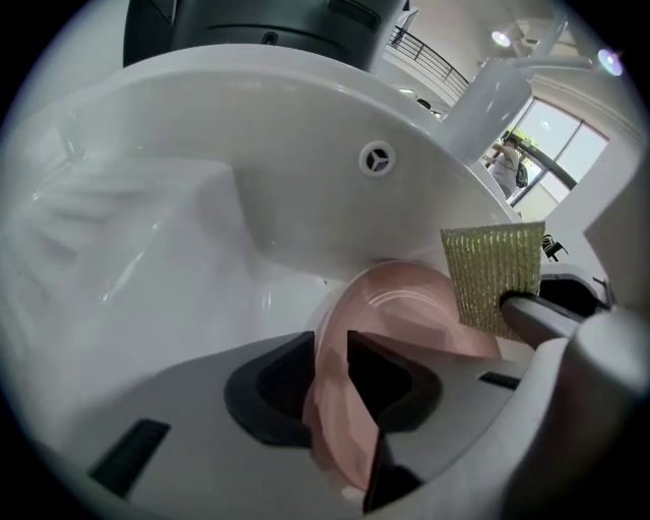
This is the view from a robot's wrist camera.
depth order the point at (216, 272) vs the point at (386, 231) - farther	The point at (386, 231)
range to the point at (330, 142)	3.4 inches
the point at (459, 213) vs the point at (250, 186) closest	The point at (250, 186)
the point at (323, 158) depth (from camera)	3.6 inches
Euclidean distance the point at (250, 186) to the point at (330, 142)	2.5 inches
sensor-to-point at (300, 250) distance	5.6 inches
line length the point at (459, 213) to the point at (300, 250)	6.8 inches
